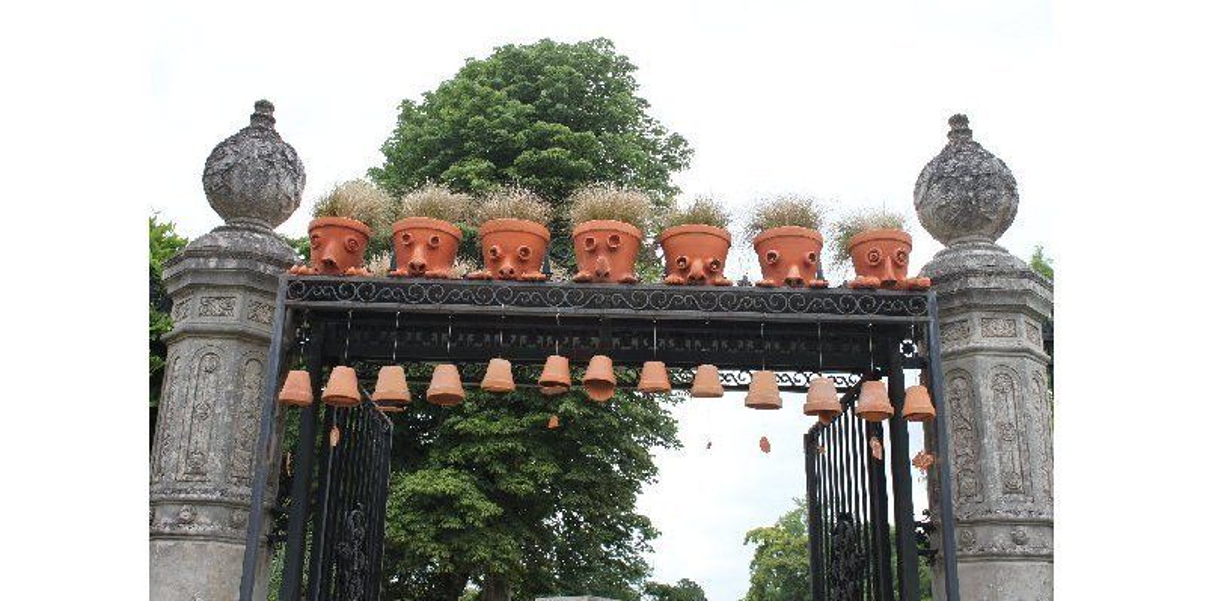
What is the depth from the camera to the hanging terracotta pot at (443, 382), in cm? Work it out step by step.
Edges: (445, 363), (445, 406)
Physical size across the line of sight ≈ 25.2 cm
Size in pixels = 406 - 363 = 43 px
Focal length ≈ 940 px
Distance from the camera = focal length * physical size / size in pixels = 940 * 25.2 / 43 = 550.9 cm
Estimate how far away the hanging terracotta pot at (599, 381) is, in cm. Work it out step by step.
Edges: (599, 355), (599, 402)
Physical size across the line of sight ≈ 27.7 cm
Size in pixels = 402 - 355 = 47 px
Distance from the camera = focal length * physical size / size in pixels = 940 * 27.7 / 47 = 554.0 cm
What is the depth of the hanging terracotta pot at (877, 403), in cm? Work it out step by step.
Edges: (874, 380), (874, 421)
Physical size across the line of sight ≈ 24.4 cm
Size in pixels = 421 - 380 = 41 px
Distance from the camera = focal length * physical size / size in pixels = 940 * 24.4 / 41 = 559.4 cm
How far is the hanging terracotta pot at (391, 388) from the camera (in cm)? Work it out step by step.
Edges: (391, 365), (391, 412)
Physical size across the line of sight ≈ 28.0 cm
Size in pixels = 412 - 365 = 47 px
Distance from the camera = focal length * physical size / size in pixels = 940 * 28.0 / 47 = 560.0 cm
